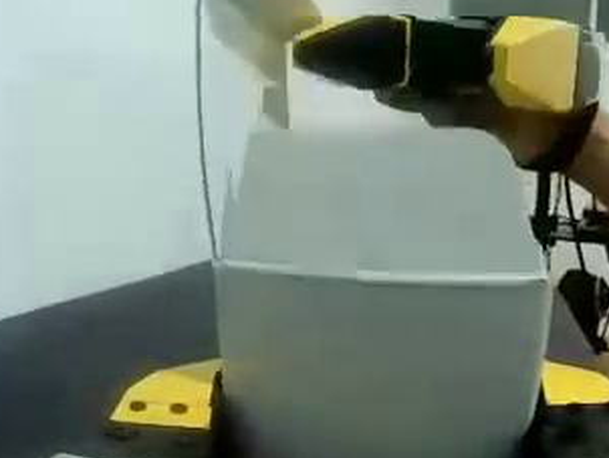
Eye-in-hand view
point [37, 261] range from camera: 51.4 centimetres
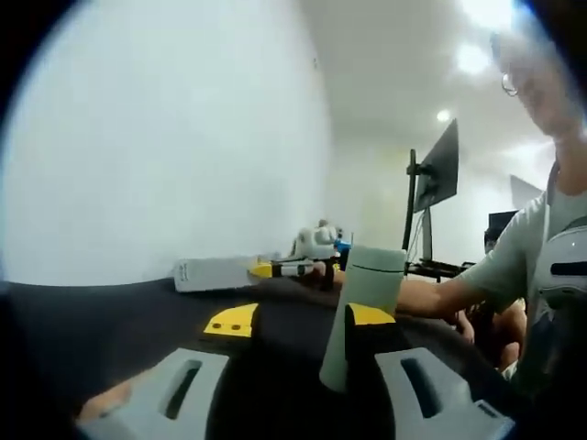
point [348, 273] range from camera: 16.6 centimetres
